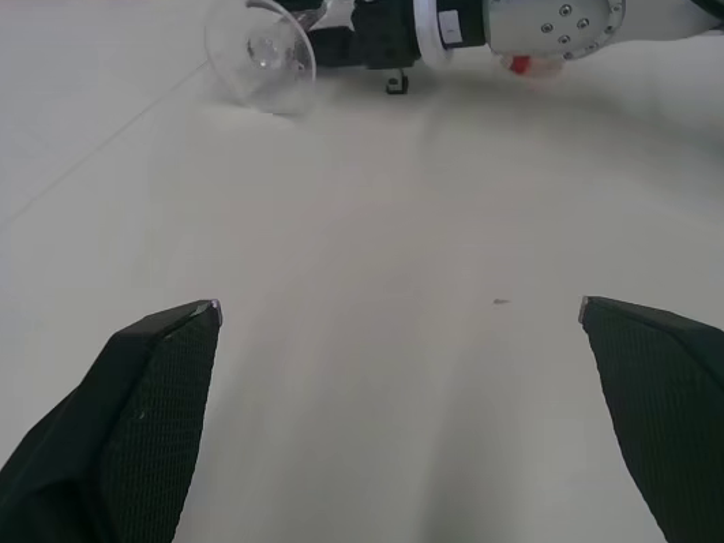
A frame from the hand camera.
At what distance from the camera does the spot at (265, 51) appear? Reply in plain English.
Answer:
Close to 33.1 cm.
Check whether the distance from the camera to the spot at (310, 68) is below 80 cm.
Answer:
Yes.
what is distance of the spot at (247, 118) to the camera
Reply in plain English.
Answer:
Close to 33.1 cm.
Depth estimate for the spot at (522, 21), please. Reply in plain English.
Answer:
Maybe 28.5 cm.
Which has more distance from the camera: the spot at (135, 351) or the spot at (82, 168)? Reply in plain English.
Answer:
It would be the spot at (82, 168).
